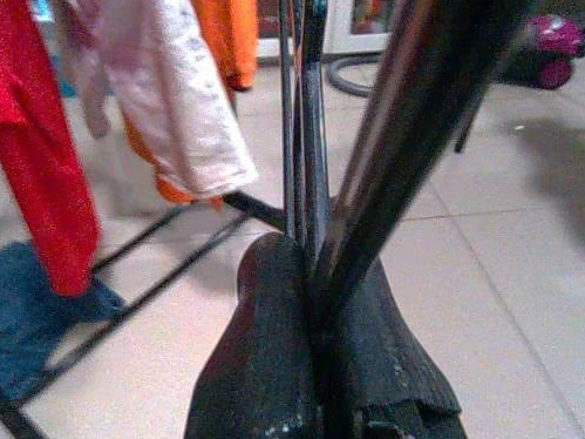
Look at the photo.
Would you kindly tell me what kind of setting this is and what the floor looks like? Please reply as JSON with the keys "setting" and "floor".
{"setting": "indoor room", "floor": "pale tiles"}
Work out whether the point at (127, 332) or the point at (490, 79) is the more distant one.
The point at (127, 332)
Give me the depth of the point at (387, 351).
Around 6.2 cm
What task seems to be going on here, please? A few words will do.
Probably handling laundry on a drying rack.
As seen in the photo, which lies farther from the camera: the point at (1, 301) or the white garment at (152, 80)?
The point at (1, 301)
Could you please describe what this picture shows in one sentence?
A black gripper is held above a pale tiled floor, with red, white and orange garments hanging on the left, blue fabric low down beside dark rack bars, and a pinkish-purple object with a dark hose in the background.
